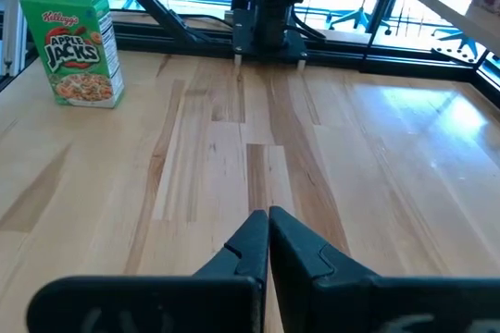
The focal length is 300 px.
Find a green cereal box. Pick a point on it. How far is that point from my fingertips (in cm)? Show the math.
Where the fingertips would meet: at (270, 217), depth ~ 10.9 cm
Green cereal box: at (69, 23), depth ~ 30.7 cm
Ahead = object depth - fingertip depth = 30.7 - 10.9 = 19.8 cm
Right of the fingertips ~ -18.7 cm
Down from the fingertips ~ -16.5 cm
Distance = sqrt(ahead**2 + right**2 + down**2) = sqrt(19.8**2 + (-18.7)**2 + (-16.5)**2) = 31.8 cm
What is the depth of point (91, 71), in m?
0.343
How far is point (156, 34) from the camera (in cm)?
51.3
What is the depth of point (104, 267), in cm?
23.1
